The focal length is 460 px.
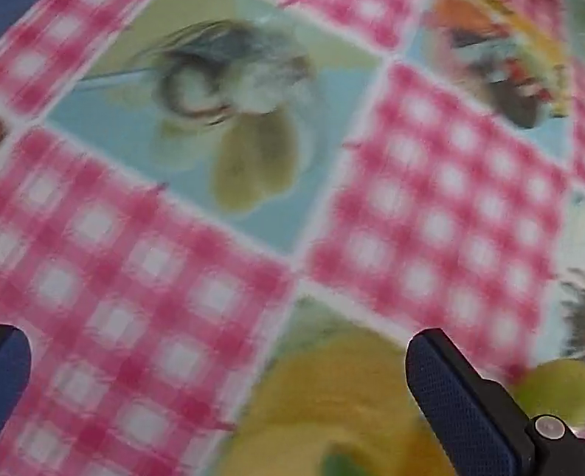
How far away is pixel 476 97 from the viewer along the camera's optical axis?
0.728 ft

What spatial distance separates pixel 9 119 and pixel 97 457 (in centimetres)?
13.7

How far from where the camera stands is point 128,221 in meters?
0.158

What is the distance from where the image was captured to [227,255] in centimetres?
16.5

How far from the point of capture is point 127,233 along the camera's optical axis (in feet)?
0.515

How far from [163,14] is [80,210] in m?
0.104

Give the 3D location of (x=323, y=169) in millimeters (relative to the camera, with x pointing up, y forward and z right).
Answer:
(28, 186, 13)

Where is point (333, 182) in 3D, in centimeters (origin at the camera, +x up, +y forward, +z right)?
(2.2, 18.6, 1.7)

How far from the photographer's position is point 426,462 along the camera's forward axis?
16.3 centimetres

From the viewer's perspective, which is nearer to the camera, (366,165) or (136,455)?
(136,455)

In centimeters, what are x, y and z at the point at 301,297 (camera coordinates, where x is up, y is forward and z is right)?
(-2.2, 16.8, 0.4)

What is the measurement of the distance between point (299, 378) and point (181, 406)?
0.141ft

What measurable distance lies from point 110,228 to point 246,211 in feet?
0.170

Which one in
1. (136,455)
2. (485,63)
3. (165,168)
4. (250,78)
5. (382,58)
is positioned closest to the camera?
(136,455)

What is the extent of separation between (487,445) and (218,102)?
16.0cm

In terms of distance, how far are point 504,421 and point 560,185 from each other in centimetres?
19.3

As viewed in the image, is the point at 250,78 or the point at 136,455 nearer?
the point at 136,455

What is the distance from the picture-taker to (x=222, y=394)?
0.151 metres

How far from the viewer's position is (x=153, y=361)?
0.483 ft

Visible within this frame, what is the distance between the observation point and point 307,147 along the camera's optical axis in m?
0.187

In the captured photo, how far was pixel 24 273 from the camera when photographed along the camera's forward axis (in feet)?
0.465

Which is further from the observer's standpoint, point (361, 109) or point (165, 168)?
point (361, 109)

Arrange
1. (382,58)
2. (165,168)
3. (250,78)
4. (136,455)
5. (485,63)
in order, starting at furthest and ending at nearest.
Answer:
1. (485,63)
2. (382,58)
3. (250,78)
4. (165,168)
5. (136,455)
